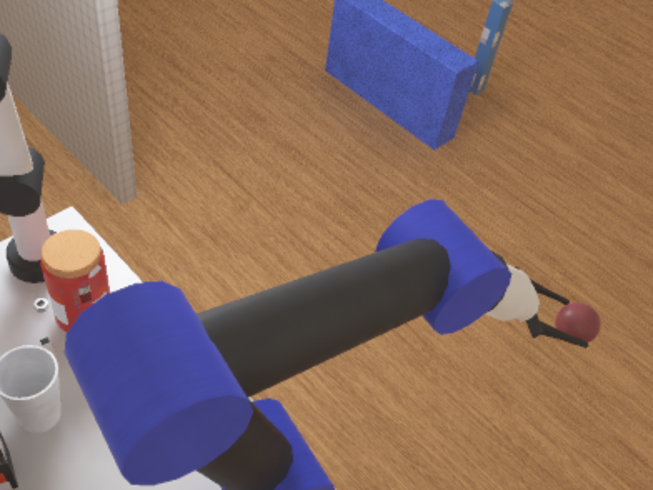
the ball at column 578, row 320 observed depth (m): 1.02
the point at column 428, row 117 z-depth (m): 2.56
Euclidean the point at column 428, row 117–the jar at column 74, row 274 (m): 1.74
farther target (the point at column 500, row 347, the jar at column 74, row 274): point at column 500, row 347
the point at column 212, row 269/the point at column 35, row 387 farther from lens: point at column 212, row 269
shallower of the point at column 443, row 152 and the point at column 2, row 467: point at column 2, row 467
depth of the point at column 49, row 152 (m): 2.40
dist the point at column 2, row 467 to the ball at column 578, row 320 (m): 0.75
